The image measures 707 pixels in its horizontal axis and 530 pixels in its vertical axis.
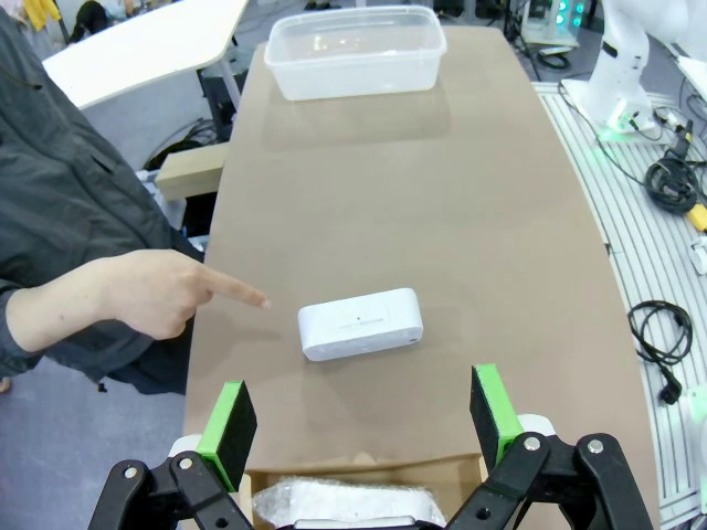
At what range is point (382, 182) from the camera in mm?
608

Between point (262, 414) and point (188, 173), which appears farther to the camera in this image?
point (188, 173)

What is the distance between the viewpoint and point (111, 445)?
1287 mm

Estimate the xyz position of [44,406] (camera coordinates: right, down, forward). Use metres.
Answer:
(-1.437, 0.621, 1.371)

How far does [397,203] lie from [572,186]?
0.294 m

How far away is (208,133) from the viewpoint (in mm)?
2052

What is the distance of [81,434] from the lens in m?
1.310

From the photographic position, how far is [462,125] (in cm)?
65.7

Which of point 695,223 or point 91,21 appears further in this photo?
point 91,21

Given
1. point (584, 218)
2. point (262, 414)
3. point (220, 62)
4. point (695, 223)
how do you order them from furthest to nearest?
1. point (220, 62)
2. point (695, 223)
3. point (584, 218)
4. point (262, 414)

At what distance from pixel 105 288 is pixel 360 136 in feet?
1.577

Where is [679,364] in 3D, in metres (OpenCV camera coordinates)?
(0.581, 0.168, 0.543)

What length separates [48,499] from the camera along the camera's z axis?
1163mm

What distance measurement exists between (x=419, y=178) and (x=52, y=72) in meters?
1.477

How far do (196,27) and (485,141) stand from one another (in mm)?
933

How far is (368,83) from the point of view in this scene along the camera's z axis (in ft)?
2.235

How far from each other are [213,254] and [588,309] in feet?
1.761

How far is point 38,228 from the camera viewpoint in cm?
39.7

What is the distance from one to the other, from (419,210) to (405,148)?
0.425 feet

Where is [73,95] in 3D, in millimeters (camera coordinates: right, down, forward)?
(-863, -537, 920)

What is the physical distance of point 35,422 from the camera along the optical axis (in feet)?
4.384

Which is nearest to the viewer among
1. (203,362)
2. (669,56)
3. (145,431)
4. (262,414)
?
(262,414)

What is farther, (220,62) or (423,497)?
(220,62)
